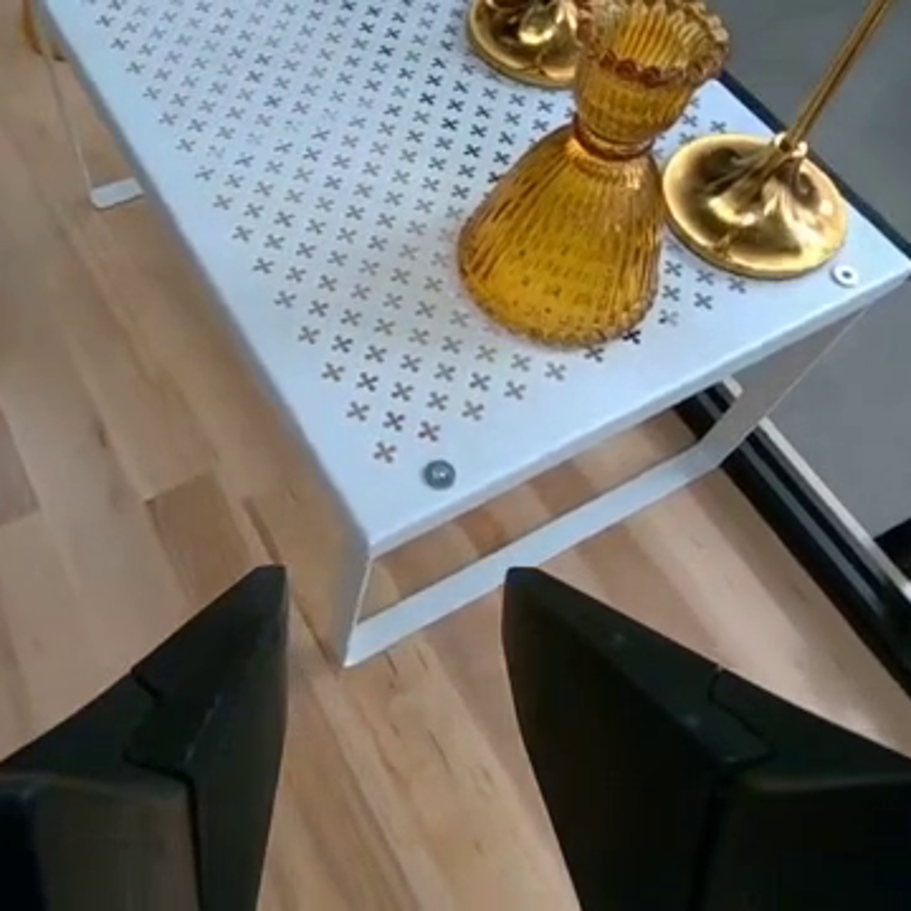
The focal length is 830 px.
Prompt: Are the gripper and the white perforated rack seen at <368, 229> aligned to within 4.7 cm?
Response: Yes.

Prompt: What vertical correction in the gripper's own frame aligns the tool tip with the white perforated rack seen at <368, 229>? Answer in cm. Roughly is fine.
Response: up: 3

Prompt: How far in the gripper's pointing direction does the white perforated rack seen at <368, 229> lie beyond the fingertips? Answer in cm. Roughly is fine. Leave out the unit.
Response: 20

